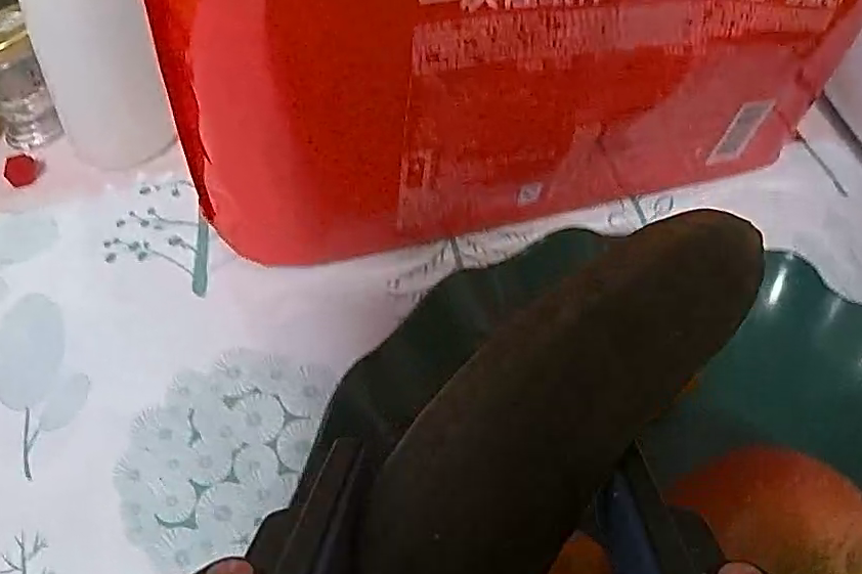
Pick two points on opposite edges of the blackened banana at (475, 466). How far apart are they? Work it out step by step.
True span: about 3.3 cm
Opposite edges: (409, 427), (577, 527)
Span in pixels = sqrt((577 - 409)^2 + (527 - 427)^2) = 196 px
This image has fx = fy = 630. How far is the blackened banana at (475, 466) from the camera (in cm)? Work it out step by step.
Depth = focal length * true span / span in pixels = 630 * 3.3 / 196 = 10.6 cm
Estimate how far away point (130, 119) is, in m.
0.243
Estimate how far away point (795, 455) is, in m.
0.133
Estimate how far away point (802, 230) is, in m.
0.269
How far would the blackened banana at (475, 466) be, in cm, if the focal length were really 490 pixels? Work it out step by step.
Depth = focal length * true span / span in pixels = 490 * 3.3 / 196 = 8.2 cm
